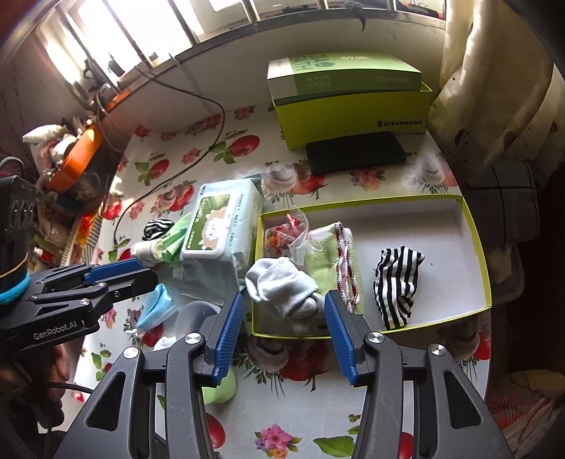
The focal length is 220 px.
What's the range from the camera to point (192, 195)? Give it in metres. 0.388 m
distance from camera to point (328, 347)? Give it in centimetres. 22.2 cm
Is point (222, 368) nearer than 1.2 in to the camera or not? no
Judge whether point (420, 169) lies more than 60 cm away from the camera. no
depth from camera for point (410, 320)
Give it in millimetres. 204 mm
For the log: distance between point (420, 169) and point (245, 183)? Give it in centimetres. 27.6 cm
